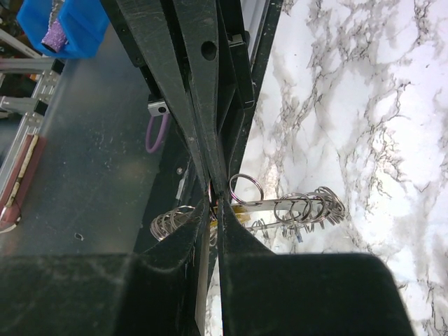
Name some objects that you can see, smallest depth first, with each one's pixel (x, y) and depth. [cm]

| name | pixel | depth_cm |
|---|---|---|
| purple glittery object | [55, 38] | 59.2 |
| blue plastic bin | [84, 23] | 60.9 |
| metal strip | [31, 123] | 67.4 |
| metal strip | [21, 106] | 67.6 |
| metal strip | [29, 69] | 71.9 |
| metal strip | [12, 41] | 162.4 |

